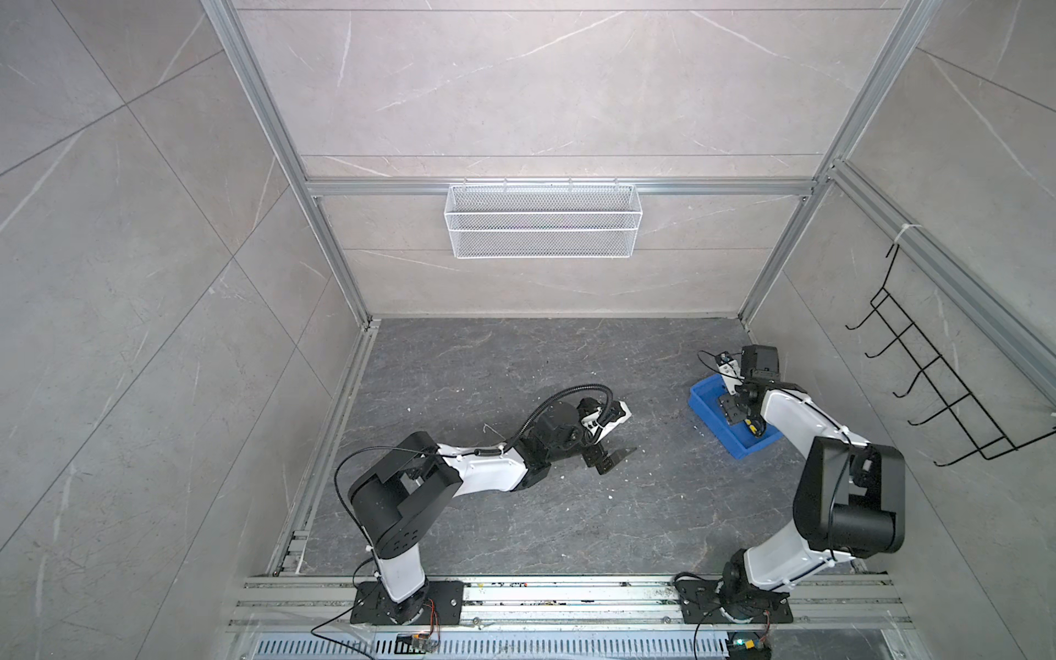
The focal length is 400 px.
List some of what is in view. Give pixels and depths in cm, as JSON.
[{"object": "white wire mesh basket", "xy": [478, 227], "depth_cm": 95.9}, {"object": "black wire hook rack", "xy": [991, 440], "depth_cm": 58.9}]
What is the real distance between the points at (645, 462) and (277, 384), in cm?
84.1
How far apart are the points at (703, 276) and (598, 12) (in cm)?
71.1
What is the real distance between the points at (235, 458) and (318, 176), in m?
0.64
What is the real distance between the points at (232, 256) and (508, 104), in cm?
60.6
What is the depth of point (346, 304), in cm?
118.4
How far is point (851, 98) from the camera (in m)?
0.82
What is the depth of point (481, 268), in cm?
113.7
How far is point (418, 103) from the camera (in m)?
0.81
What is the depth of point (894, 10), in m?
0.71
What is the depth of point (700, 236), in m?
1.06
